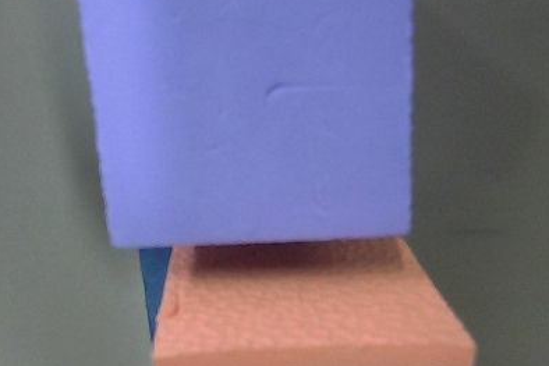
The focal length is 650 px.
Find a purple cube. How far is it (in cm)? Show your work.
Location: (248, 42)
Edges: (92, 87), (412, 73)
Size in pixels = sqrt((412 - 92)^2 + (87 - 73)^2) = 320 px
True size: about 5.7 cm
Depth = focal length * true size / size in pixels = 650 * 5.7 / 320 = 11.6 cm
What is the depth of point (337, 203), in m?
0.123
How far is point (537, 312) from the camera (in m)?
0.198
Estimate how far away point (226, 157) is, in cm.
12.0
